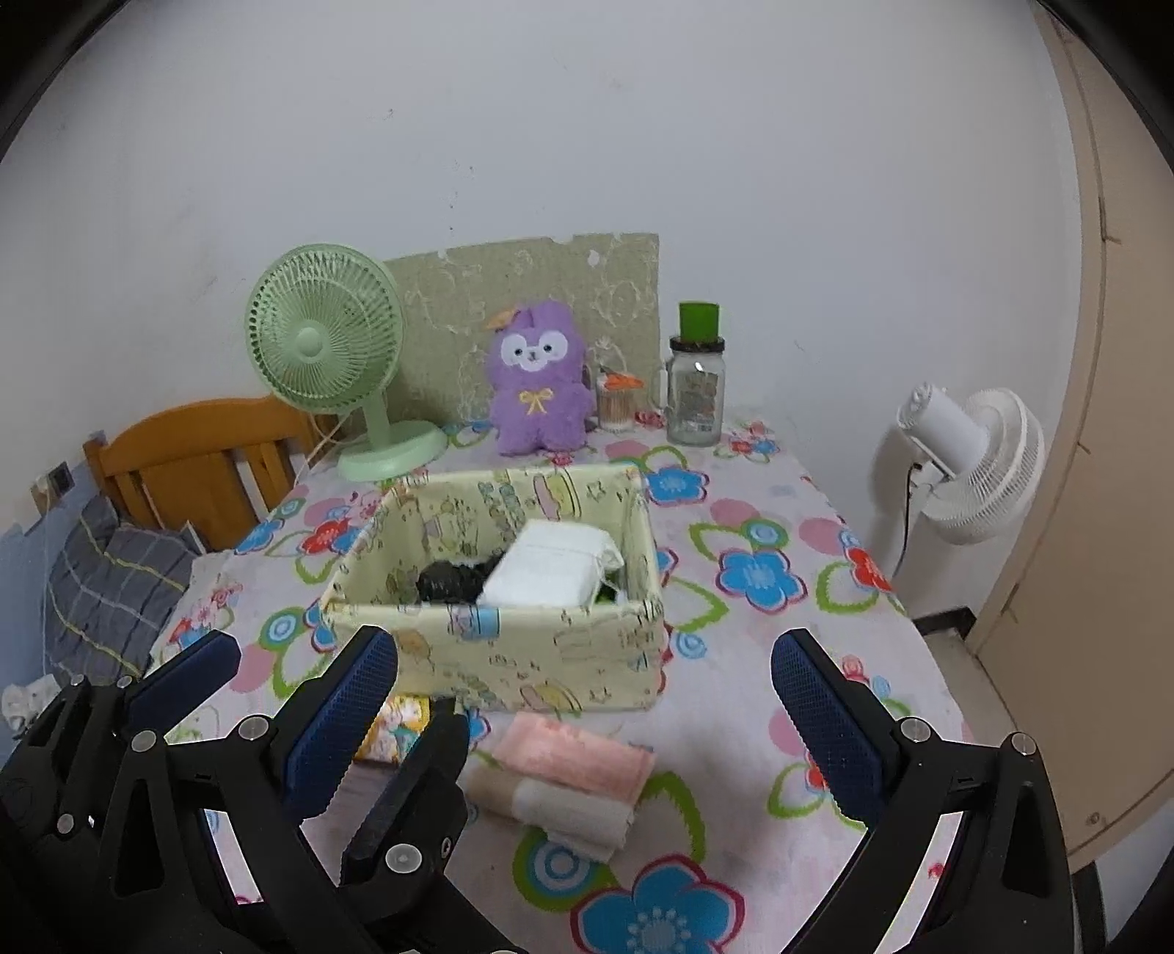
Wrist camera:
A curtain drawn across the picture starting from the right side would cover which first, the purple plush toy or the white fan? the white fan
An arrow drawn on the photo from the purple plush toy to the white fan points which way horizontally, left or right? right
